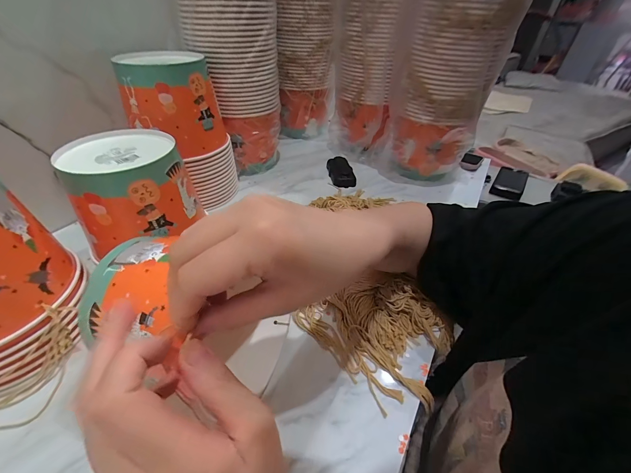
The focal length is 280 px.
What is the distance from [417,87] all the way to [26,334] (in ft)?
2.124

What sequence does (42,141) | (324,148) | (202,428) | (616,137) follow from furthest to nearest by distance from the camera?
(616,137), (324,148), (42,141), (202,428)

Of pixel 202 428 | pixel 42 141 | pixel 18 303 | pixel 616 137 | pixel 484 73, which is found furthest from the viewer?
pixel 616 137

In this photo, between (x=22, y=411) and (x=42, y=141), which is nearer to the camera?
(x=22, y=411)

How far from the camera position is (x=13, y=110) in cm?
38.7

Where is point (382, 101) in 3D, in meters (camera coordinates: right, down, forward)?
(0.145, -0.293, 0.614)

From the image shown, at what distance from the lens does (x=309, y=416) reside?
282 mm

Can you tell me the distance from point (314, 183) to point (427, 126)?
0.817 feet

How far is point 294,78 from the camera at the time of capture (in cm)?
69.5

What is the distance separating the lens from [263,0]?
47.5cm

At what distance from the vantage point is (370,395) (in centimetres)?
29.6

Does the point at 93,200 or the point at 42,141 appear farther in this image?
the point at 42,141

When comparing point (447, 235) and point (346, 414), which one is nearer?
point (346, 414)

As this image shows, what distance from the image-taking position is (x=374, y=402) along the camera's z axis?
29.1 centimetres

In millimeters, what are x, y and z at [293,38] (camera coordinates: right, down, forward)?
(-49, -449, 639)

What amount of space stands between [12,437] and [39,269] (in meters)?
0.152

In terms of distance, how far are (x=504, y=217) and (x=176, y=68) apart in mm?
464

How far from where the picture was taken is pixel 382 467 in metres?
0.252

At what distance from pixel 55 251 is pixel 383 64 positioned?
2.037ft

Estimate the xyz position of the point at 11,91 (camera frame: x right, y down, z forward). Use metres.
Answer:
(-0.409, -0.196, 0.380)

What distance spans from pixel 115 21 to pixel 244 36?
0.218 meters

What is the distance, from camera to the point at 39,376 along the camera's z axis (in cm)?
29.7

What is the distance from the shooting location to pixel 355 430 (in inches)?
10.73
